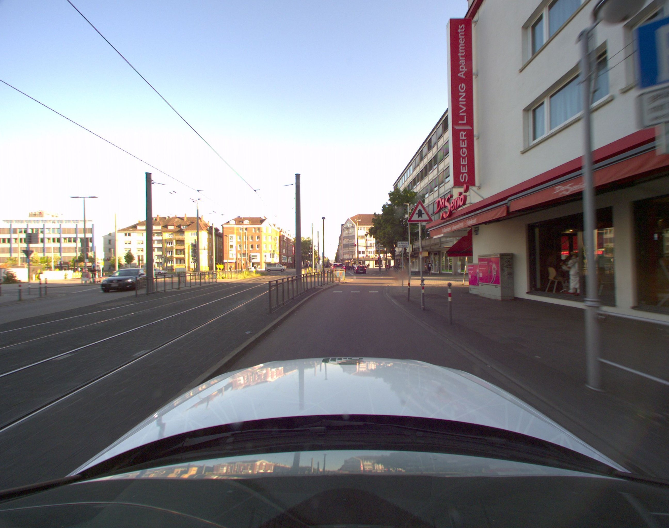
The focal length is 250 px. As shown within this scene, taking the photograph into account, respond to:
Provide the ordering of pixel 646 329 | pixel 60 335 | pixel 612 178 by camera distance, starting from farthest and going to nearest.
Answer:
1. pixel 60 335
2. pixel 646 329
3. pixel 612 178

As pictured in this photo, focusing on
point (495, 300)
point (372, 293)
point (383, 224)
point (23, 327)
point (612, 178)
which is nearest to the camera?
point (612, 178)

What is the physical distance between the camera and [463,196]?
9.32m

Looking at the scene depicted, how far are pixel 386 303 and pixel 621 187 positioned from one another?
6.91 metres

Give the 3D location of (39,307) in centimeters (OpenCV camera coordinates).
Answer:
(-1227, 184, 1024)

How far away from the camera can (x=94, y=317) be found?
748 cm

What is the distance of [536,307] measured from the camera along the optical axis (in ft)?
25.3

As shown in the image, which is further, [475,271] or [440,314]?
[475,271]

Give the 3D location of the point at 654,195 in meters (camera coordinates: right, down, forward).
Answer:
(6.54, -1.37, 5.20)

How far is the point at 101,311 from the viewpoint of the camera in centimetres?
860

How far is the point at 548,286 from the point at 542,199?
200 inches

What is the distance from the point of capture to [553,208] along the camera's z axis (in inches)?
296

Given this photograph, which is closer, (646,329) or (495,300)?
(646,329)

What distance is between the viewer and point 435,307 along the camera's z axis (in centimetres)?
829

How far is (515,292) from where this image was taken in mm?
9202

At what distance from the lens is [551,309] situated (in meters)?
7.33

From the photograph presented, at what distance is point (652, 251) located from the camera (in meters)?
5.69

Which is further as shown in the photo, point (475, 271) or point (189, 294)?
point (189, 294)

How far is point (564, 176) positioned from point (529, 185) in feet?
7.69

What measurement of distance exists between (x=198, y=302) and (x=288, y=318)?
513 cm

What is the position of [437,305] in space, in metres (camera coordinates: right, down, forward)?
(3.44, 1.47, 8.73)

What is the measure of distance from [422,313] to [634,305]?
180 inches

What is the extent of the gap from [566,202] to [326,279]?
41.4 ft
